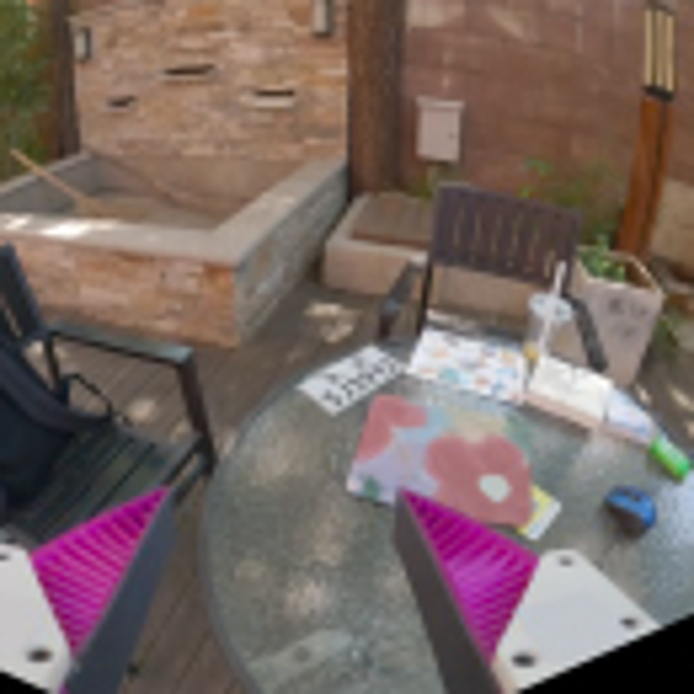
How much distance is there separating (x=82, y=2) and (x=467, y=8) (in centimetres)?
338.3

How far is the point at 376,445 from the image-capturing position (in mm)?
660

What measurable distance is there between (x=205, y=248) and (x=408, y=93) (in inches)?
85.91

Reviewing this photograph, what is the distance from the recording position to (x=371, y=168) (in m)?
3.127

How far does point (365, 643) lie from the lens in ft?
1.402

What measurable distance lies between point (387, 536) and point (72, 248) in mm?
2101

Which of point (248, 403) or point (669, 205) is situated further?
point (669, 205)

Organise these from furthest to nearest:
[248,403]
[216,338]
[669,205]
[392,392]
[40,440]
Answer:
1. [669,205]
2. [216,338]
3. [248,403]
4. [40,440]
5. [392,392]

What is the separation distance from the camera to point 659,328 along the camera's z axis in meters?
2.428

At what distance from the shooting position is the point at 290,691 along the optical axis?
1.219ft

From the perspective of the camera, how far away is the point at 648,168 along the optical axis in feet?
6.156

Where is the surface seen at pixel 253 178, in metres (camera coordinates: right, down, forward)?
(-0.713, -1.327, 3.467)

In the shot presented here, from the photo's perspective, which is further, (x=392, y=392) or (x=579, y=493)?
(x=392, y=392)

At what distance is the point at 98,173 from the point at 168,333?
2.617m

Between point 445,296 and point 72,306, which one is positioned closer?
point 72,306

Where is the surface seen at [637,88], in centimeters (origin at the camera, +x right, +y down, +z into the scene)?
(230.9, -187.7, 257.6)

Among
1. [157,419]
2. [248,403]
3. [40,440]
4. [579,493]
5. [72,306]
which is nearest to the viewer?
[579,493]

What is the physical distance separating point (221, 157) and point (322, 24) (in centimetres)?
136.8

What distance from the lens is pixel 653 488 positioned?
1.943ft

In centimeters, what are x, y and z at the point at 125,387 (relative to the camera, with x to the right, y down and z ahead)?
(-90.0, 17.3, 176.2)

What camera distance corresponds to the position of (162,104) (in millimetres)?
3235

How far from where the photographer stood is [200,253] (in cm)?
183.6

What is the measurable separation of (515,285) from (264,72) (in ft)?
7.599
